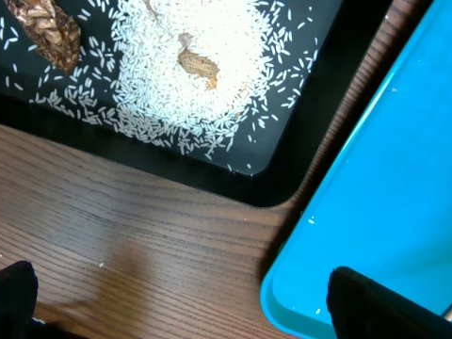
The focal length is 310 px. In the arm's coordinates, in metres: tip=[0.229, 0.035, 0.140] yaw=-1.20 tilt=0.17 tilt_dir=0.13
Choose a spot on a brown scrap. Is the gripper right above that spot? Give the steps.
Brown scrap: at (49, 26)
Spot straight below the gripper: (175, 167)
Gap right in the picture ~ -0.075 m
Gap up in the picture ~ 0.089 m
Picture right, in the arm's axes = (cos(yaw), sin(yaw)) = (cos(-1.20), sin(-1.20)) = (0.362, -0.932)
Picture up, in the arm's axes = (-sin(yaw), cos(yaw)) = (0.932, 0.362)
Move = gap right * picture right + gap up * picture up = -0.075 * (0.362, -0.932) + 0.089 * (0.932, 0.362) = (0.056, 0.102) m
Goal = tip + move = (0.229, 0.035) + (0.056, 0.102) = (0.285, 0.137) m
Length of the move = sqrt(0.056**2 + 0.102**2) = 0.116 m
Lined up (within 0.02 m)? 0.116 >= 0.02, so no
